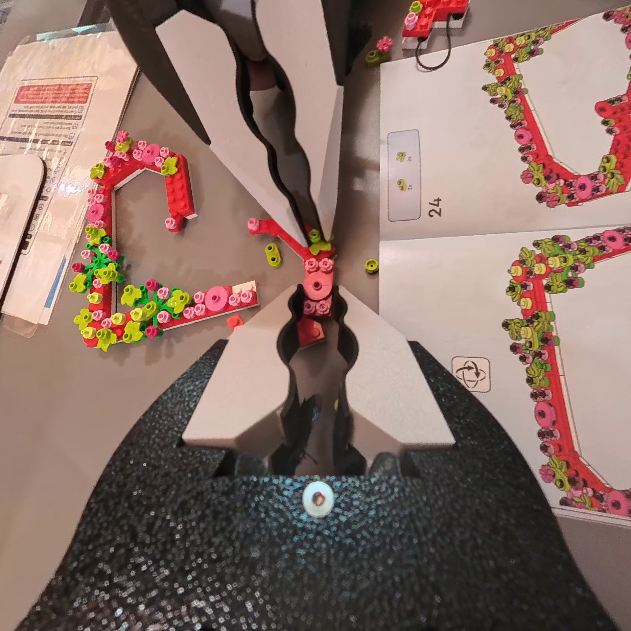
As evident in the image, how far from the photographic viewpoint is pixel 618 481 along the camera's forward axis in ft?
0.351

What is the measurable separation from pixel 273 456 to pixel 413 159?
7.22 inches

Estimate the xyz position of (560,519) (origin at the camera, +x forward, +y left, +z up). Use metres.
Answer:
(0.110, -0.102, -0.085)

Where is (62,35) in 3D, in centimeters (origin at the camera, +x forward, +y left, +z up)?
(28.2, 26.9, 29.7)

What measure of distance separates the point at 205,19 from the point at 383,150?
101 mm

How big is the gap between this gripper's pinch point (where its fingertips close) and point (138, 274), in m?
0.140

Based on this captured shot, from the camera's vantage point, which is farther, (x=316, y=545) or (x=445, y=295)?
(x=445, y=295)

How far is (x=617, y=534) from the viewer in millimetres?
105

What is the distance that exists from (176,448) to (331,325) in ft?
0.338

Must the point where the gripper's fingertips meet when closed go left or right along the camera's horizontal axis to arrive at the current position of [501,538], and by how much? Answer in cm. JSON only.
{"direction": "right", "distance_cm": 3.1}

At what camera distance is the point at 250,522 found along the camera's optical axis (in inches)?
1.84

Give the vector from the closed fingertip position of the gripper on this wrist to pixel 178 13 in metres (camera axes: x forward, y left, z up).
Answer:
(-0.052, 0.052, 0.099)

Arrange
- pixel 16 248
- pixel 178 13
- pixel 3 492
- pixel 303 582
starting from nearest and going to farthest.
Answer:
pixel 303 582 < pixel 178 13 < pixel 3 492 < pixel 16 248

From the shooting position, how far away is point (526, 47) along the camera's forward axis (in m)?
0.152

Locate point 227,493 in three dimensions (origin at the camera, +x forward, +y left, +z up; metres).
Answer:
(0.050, 0.017, -0.034)

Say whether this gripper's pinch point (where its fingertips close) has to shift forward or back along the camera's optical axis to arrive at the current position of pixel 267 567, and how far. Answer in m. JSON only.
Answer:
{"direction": "back", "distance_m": 0.110}

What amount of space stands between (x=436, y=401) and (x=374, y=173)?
5.65 inches

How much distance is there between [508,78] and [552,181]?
0.230ft

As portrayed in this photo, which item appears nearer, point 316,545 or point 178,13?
point 316,545

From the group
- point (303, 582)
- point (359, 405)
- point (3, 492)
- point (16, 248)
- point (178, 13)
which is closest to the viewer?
point (303, 582)

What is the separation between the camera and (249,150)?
11.9 cm

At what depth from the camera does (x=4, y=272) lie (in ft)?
0.753

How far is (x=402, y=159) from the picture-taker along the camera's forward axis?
15.2 centimetres

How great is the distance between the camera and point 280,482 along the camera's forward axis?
0.052m

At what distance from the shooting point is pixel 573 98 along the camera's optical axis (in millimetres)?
139

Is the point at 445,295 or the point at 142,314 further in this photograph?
the point at 142,314

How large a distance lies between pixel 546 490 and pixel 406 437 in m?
0.101
